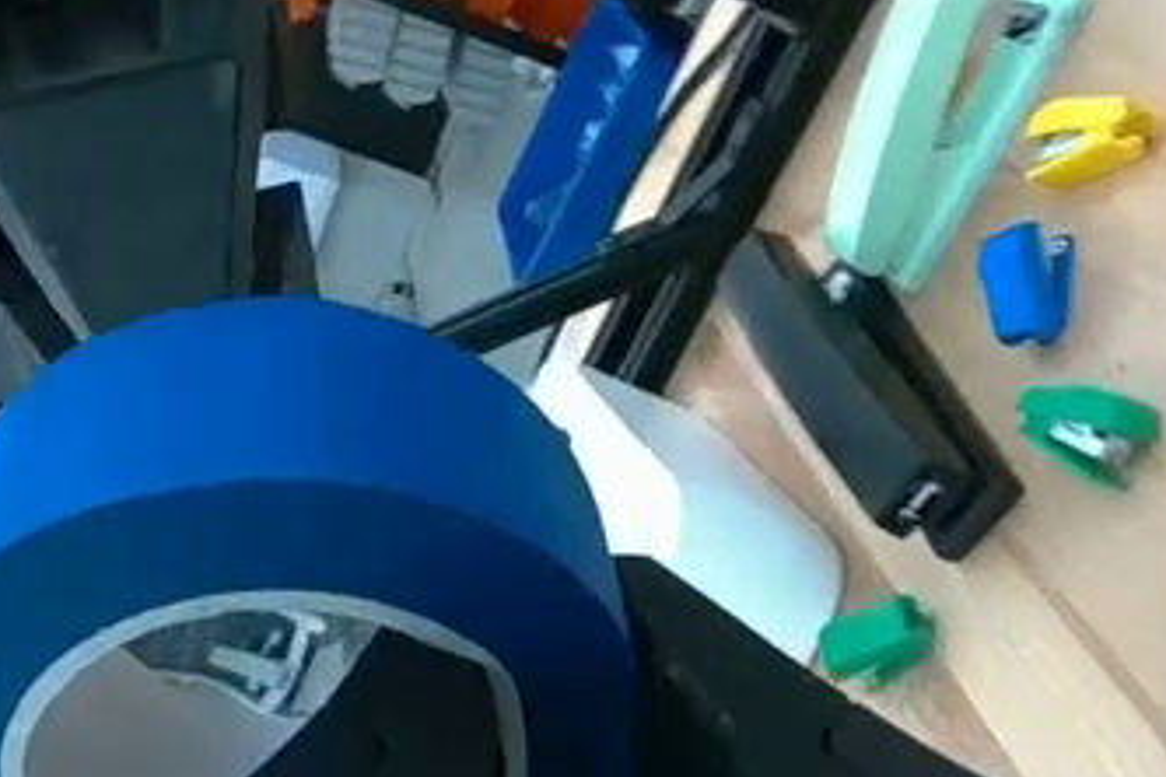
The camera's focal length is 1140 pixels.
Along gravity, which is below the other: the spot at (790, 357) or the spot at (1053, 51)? spot at (1053, 51)
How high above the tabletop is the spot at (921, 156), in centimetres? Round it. 3
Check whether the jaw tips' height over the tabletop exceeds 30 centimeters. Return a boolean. False
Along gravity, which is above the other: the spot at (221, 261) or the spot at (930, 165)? spot at (221, 261)
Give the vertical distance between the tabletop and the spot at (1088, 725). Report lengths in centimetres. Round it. 0
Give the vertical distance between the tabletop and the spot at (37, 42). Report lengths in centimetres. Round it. 30
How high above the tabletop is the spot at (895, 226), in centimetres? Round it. 2
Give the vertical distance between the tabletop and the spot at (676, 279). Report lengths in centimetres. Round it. 2
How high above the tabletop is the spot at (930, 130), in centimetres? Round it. 3
